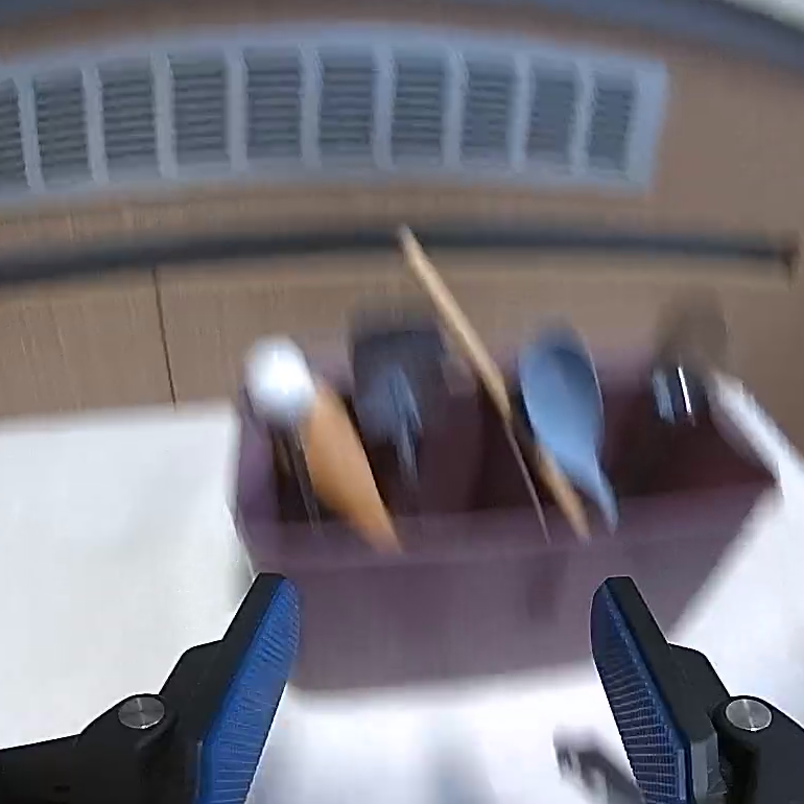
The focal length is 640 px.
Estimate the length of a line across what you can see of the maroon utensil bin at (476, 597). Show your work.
Actual span ≈ 9.8 cm
Opposite edges: (493, 413), (528, 671)
Apparent span = √((528 - 493)² + (671 - 413)²) = 260 px
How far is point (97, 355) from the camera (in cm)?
34.0
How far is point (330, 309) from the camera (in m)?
0.362
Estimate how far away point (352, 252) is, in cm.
35.2
